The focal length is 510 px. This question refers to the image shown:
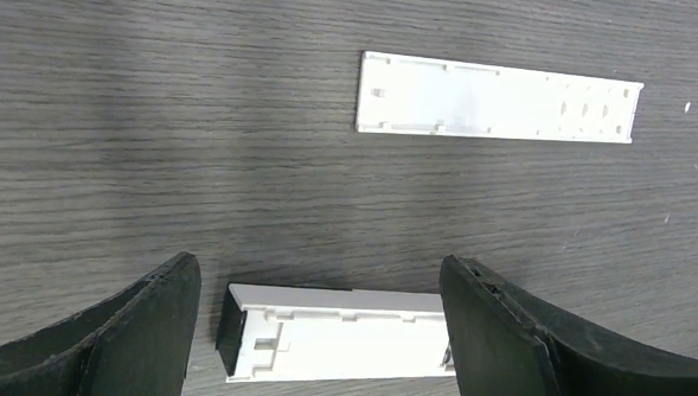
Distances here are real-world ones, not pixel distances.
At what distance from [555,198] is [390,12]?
0.404 ft

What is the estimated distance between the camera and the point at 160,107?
16.2 centimetres

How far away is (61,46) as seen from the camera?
0.146m

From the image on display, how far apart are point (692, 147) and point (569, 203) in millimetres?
91

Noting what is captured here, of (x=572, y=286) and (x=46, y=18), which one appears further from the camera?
(x=572, y=286)

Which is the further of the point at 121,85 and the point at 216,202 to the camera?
the point at 216,202

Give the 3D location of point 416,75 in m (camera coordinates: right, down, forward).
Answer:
(0.026, -0.047, 0.197)

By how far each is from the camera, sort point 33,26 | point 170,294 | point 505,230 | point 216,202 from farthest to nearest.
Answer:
point 505,230
point 216,202
point 33,26
point 170,294

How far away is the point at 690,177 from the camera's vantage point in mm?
288

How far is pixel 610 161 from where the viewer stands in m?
0.257

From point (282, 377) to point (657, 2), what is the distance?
238 mm

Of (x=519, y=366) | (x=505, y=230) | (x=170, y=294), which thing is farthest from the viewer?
(x=505, y=230)

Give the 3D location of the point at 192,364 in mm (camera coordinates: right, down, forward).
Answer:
(-59, 62, 189)

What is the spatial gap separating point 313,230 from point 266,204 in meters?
0.022

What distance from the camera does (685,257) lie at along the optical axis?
30.6 cm

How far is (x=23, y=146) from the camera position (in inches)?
5.84

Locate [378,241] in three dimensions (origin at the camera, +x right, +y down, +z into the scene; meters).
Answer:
(0.012, 0.018, 0.210)

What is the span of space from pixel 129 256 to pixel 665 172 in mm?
270

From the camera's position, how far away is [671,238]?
0.970ft

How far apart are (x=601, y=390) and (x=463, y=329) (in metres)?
0.065

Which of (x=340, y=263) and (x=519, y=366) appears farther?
(x=340, y=263)

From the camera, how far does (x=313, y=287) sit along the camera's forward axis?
0.203m

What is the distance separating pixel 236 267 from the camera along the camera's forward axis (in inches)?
7.34
